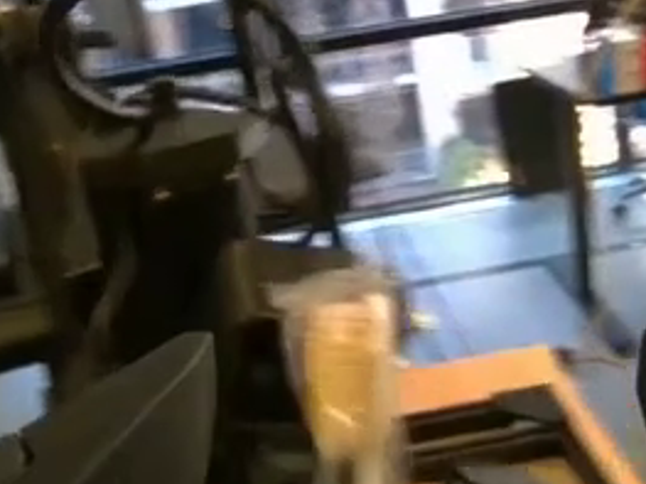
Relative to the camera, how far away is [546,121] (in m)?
3.457

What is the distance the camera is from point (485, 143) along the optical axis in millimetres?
3872

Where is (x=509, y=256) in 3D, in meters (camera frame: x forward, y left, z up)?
(3.289, -0.783, -0.060)

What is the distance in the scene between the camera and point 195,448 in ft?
0.315

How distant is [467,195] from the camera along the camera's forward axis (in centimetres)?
392.4

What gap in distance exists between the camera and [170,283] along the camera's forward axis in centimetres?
27.5

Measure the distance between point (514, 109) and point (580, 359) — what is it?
1450 millimetres

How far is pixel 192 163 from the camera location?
0.264m

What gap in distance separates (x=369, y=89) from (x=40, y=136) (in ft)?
11.288

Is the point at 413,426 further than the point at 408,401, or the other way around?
the point at 408,401

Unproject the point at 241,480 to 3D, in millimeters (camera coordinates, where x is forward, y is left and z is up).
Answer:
(225, 22, -67)

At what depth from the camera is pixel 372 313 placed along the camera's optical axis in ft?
0.718

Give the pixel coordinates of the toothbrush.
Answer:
[350, 421]

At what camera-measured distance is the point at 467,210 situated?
389.5 centimetres

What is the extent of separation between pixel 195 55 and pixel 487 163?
1.495 meters

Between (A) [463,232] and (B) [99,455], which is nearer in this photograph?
(B) [99,455]

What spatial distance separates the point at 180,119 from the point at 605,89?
211.4 cm

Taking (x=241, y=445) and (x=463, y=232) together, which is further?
(x=463, y=232)
